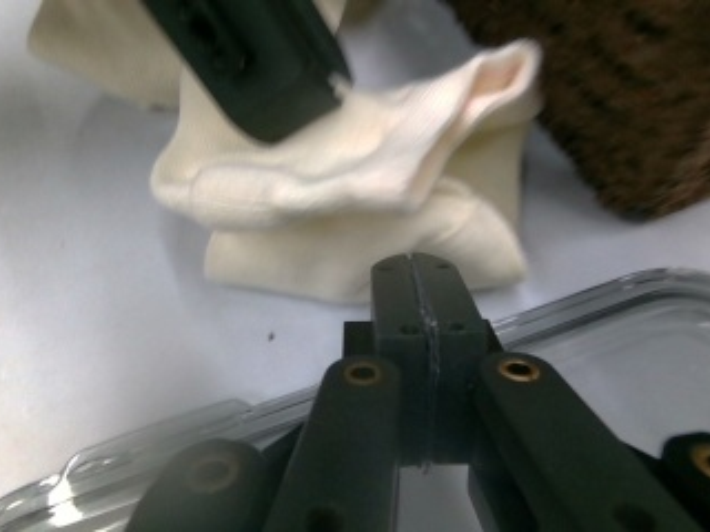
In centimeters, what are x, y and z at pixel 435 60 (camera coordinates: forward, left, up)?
(16.4, -2.8, 7.0)

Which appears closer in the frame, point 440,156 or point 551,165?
point 440,156

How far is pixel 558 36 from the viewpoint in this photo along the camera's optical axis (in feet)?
0.407

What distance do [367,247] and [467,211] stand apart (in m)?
0.021

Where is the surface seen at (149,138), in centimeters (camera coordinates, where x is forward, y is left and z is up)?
(15.8, 6.7, 4.2)

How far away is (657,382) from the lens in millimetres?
108

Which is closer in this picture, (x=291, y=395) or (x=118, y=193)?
(x=291, y=395)

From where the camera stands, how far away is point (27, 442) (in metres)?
0.115

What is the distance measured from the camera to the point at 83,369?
123 millimetres

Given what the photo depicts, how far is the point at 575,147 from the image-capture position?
13.1 centimetres

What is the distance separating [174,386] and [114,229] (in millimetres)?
54

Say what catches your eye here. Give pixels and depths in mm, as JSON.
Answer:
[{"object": "sock", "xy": [342, 189], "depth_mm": 87}]

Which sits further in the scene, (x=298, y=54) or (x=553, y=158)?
(x=553, y=158)

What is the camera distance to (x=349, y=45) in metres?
0.172

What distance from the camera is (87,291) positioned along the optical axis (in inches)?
5.25

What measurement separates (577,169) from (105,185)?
0.141 metres

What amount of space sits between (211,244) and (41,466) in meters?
0.064

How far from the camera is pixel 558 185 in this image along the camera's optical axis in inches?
5.36
